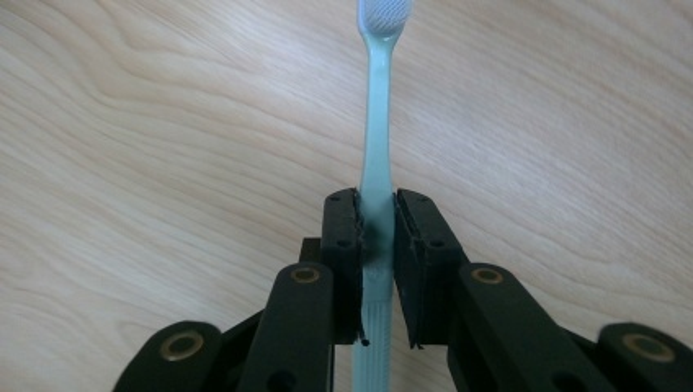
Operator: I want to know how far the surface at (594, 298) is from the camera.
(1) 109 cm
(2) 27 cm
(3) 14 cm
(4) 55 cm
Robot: (3)
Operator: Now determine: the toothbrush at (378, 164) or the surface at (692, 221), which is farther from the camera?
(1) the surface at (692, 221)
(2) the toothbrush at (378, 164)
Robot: (1)
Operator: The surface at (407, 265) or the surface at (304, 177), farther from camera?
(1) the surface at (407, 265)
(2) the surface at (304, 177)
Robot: (2)
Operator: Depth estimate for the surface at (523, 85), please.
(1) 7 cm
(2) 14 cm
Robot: (2)
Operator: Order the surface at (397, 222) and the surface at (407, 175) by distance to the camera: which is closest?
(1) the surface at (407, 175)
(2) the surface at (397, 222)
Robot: (2)
